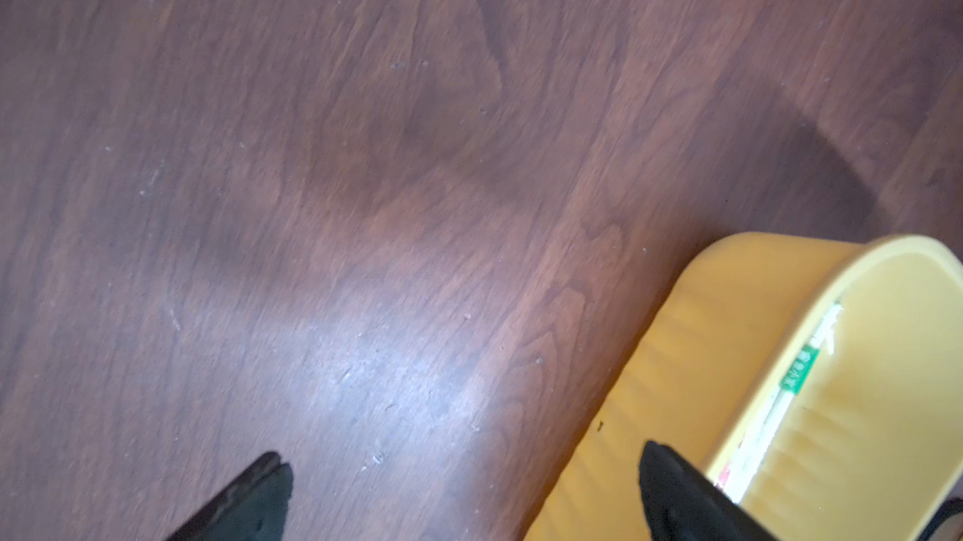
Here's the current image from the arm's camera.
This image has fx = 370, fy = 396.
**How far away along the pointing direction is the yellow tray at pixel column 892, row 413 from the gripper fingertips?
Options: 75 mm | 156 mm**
75 mm

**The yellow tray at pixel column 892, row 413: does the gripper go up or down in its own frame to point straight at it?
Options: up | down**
down

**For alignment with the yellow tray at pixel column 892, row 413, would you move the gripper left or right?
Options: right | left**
right

